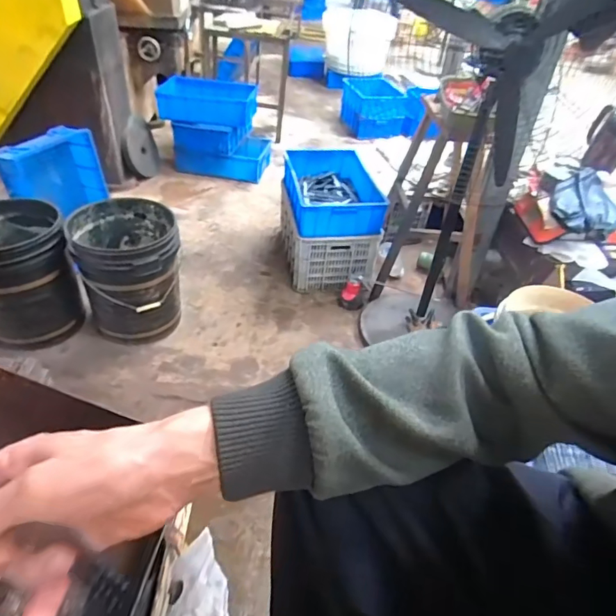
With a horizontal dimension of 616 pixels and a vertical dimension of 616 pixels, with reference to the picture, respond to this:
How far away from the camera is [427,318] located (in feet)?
6.21

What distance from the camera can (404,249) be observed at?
2163mm

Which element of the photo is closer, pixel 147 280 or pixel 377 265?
pixel 147 280

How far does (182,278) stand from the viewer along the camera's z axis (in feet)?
6.99

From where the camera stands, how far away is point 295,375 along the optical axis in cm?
29.7

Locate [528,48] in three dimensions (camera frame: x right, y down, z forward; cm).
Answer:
(50.0, -59.0, 105.4)

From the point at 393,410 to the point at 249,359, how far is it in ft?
4.88

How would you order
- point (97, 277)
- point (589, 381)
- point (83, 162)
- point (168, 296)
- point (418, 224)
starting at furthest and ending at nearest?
point (418, 224) → point (83, 162) → point (168, 296) → point (97, 277) → point (589, 381)

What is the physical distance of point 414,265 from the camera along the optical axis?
2.22 meters

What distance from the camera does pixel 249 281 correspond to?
2.16 metres

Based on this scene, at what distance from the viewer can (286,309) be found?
2.02m

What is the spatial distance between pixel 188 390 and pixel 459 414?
1.41 metres

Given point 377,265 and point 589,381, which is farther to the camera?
point 377,265

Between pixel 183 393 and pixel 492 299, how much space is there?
1442 mm

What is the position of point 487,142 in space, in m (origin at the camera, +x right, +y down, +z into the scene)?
(0.579, -0.537, 1.503)

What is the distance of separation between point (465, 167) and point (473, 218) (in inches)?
11.59

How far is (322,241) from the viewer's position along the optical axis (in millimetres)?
1889

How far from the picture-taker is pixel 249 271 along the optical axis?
2.20 meters

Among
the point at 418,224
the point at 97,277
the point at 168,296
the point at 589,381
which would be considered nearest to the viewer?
the point at 589,381

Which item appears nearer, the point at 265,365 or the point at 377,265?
the point at 265,365

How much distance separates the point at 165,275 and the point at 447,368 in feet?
4.78

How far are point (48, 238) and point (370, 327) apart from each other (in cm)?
117.6

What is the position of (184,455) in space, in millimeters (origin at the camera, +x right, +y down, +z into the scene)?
(-72, 86, 271)
